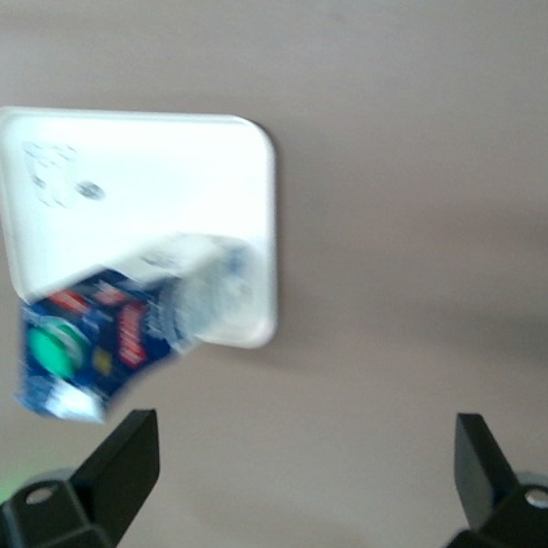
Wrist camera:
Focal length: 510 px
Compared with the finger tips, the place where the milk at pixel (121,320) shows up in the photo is higher.
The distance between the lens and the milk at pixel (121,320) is 341 mm.
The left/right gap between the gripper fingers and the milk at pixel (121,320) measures 139 mm to the left.
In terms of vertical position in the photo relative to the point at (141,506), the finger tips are further up.
